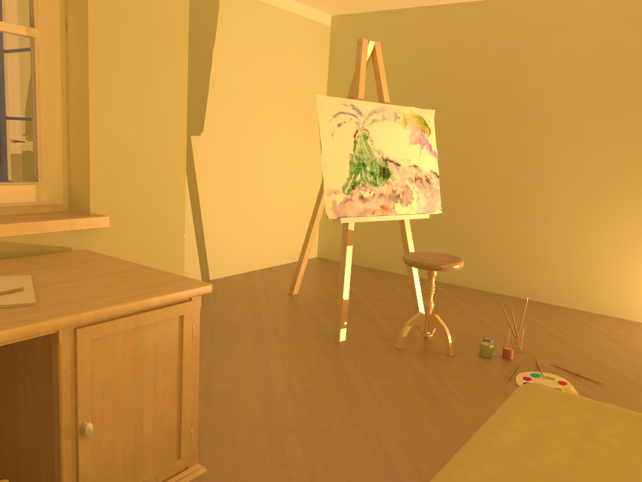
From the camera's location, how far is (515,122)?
4508 millimetres

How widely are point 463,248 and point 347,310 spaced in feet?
6.21

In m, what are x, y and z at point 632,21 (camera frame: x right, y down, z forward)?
(2.23, -1.56, 3.97)

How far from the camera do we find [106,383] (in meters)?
1.45

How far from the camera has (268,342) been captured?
324cm

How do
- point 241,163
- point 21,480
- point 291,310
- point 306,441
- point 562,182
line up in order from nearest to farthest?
point 21,480 < point 306,441 < point 291,310 < point 562,182 < point 241,163

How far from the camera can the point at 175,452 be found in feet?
5.55

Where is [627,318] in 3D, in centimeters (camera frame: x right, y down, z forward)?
(231, 58, 418)

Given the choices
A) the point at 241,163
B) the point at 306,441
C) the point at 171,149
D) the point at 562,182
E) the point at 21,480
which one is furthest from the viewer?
the point at 241,163

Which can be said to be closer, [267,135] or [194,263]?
[194,263]

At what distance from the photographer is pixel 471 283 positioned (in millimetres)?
4867

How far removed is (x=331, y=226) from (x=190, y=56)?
2.25 meters

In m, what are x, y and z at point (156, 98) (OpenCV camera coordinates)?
(-0.67, -0.58, 2.26)

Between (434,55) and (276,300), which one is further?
(434,55)

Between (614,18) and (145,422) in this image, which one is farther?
(614,18)

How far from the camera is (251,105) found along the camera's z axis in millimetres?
4702

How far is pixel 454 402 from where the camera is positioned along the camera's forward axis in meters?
2.61

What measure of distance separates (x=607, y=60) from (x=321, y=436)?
138 inches

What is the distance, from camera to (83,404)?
1396mm

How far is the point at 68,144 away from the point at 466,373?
222cm

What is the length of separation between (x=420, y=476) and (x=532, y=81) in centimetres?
345

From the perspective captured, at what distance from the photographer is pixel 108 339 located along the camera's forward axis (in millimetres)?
1439

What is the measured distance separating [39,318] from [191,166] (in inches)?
122
